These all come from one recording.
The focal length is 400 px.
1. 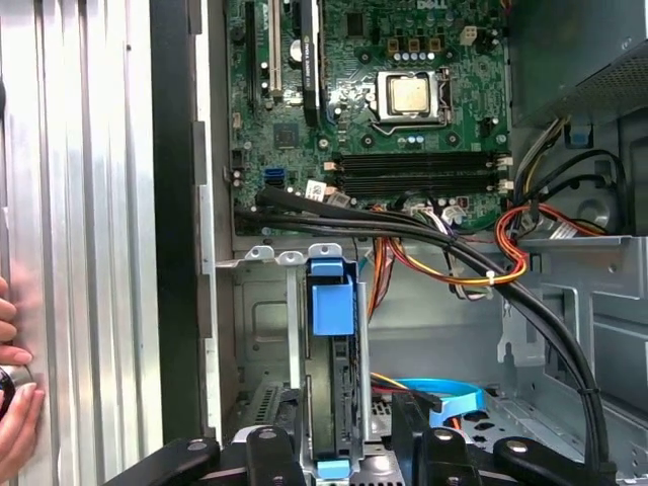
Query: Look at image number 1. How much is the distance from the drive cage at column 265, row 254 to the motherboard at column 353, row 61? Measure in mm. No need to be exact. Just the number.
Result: 232
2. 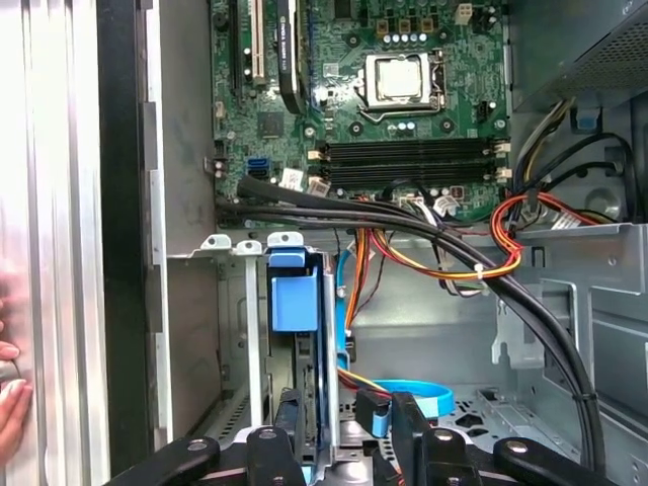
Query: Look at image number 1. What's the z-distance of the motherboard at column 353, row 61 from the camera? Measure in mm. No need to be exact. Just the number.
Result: 355
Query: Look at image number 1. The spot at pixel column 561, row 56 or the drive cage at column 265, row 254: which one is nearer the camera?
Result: drive cage at column 265, row 254
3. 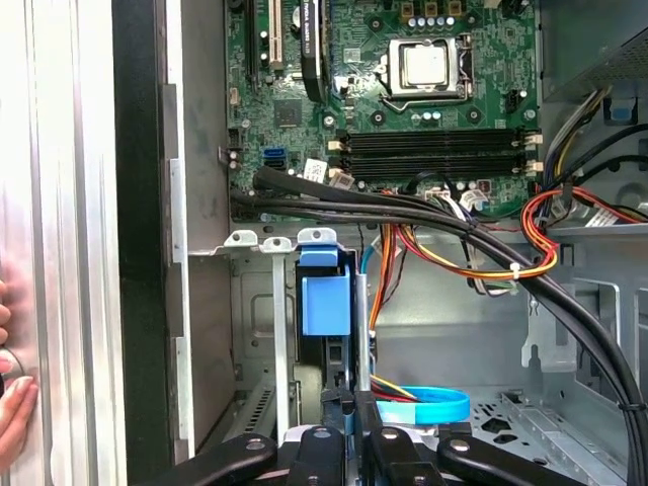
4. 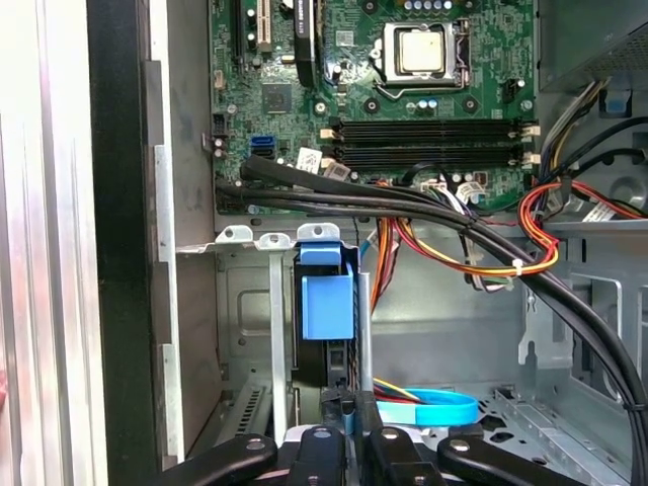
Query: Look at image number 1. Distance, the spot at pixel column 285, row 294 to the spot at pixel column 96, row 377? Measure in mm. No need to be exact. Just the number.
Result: 191
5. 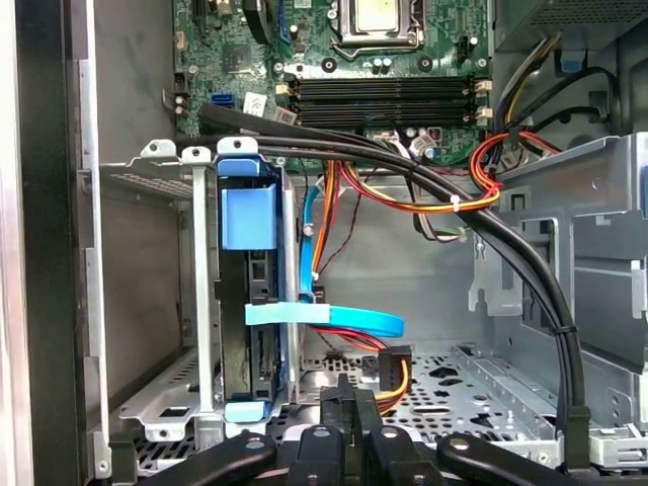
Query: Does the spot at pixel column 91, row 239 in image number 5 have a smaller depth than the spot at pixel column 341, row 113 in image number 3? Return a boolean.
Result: True
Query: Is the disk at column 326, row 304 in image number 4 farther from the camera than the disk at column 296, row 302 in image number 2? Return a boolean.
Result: False
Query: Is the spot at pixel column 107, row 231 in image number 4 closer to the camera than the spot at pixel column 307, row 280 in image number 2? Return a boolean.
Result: True
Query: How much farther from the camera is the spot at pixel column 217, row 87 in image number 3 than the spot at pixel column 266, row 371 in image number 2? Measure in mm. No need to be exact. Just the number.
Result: 106
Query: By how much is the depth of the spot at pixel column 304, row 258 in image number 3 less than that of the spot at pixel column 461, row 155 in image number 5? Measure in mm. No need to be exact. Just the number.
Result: 137
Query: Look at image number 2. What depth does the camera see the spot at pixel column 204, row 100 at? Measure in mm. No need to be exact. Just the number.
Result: 321
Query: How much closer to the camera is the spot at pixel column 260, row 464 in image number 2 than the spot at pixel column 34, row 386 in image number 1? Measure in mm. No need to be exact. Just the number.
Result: 264
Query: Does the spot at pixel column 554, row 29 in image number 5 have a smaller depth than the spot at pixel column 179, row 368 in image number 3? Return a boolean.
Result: False
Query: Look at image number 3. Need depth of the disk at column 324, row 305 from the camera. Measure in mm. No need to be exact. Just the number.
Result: 179
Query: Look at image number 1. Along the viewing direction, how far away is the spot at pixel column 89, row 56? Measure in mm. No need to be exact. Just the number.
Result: 368
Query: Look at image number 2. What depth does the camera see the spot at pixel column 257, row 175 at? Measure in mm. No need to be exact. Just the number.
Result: 331
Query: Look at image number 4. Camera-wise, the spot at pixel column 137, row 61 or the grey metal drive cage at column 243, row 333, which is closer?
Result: spot at pixel column 137, row 61
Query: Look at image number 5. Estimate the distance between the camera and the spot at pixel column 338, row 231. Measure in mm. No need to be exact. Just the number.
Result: 332
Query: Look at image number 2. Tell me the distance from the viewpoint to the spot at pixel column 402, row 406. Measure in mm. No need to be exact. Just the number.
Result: 135
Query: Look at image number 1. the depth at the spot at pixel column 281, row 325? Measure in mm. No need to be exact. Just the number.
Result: 364
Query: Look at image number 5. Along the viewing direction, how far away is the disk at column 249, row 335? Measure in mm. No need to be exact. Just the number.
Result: 179
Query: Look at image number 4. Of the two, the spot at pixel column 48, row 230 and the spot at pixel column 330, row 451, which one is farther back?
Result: spot at pixel column 48, row 230
